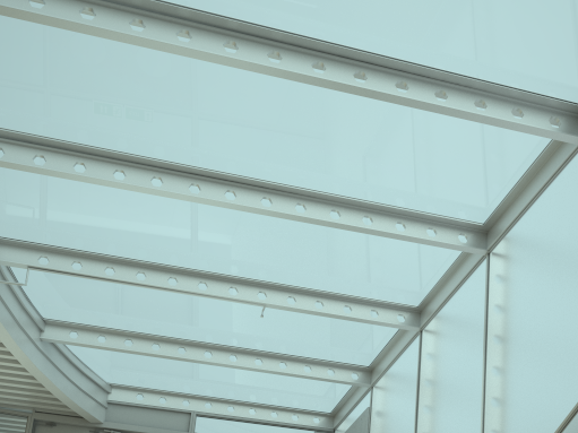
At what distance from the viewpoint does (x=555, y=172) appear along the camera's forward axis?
310 inches

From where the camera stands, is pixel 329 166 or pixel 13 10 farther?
pixel 329 166

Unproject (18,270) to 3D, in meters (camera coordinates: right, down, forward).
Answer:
(-2.69, 0.57, 10.21)

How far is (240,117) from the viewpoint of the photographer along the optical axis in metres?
7.91

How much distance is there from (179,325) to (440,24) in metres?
5.27

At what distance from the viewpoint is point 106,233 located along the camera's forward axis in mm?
9469

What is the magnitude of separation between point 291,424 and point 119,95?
6.47m

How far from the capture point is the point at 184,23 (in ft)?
23.2

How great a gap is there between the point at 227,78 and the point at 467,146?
1926 mm

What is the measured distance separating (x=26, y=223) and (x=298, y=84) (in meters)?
3.23

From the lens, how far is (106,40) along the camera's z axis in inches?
288

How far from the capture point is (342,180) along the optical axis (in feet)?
28.0

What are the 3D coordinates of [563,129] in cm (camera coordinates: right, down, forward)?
(203, -63, 752)

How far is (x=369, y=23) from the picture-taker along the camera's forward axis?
22.9 feet

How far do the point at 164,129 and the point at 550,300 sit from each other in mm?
3241

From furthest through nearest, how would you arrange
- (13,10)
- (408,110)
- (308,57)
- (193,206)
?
(193,206) > (408,110) > (308,57) > (13,10)

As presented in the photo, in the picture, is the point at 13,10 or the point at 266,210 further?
the point at 266,210

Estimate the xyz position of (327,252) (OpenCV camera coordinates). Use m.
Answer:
(0.36, 0.34, 9.54)

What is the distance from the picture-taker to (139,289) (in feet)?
34.2

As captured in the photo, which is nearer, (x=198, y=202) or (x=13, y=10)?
(x=13, y=10)

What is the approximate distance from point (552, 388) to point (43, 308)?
6.09 m

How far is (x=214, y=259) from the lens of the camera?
977 cm

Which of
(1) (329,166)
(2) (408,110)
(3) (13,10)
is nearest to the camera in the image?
(3) (13,10)
